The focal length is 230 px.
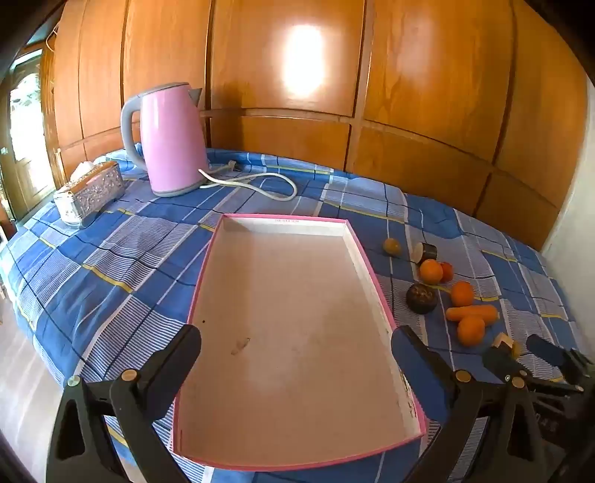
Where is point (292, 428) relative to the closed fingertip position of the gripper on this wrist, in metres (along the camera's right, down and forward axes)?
(-0.003, 0.100, 0.014)

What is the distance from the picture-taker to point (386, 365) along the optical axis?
0.632 feet

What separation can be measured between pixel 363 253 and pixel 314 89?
40.1 cm

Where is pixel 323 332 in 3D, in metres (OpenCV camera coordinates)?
(0.028, 0.073, 0.219)

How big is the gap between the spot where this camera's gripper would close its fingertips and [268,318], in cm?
10.2

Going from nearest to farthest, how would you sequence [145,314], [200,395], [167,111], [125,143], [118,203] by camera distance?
[200,395], [145,314], [167,111], [125,143], [118,203]

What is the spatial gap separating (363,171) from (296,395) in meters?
0.506

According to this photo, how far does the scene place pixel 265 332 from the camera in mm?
212

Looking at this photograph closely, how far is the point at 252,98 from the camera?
45.1cm

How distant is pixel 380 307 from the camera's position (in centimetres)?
22.4

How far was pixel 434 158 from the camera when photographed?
44.0 centimetres

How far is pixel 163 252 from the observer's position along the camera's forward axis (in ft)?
0.948

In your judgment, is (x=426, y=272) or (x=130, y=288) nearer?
(x=130, y=288)

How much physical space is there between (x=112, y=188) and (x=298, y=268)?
0.491 metres

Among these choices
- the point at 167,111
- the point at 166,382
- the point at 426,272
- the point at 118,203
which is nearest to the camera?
the point at 166,382

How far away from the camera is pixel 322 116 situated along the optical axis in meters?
0.457

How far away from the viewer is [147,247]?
294 millimetres

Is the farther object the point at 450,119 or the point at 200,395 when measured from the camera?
the point at 450,119

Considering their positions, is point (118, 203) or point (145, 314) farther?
point (118, 203)

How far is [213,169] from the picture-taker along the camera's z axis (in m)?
0.503

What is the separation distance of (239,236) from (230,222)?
2.5 cm

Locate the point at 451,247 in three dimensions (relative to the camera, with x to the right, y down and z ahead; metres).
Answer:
(0.300, -0.022, 0.366)

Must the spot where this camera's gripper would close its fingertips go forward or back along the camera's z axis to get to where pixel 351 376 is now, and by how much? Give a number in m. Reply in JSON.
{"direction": "forward", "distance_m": 0.053}

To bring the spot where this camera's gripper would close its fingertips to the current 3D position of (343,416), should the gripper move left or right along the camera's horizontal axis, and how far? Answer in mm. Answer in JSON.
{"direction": "right", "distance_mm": 40}

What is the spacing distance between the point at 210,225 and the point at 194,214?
5.1cm

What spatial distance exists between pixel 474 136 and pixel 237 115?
0.597 m

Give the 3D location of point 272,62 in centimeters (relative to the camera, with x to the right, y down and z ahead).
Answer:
(-5.4, -45.5, 38.2)
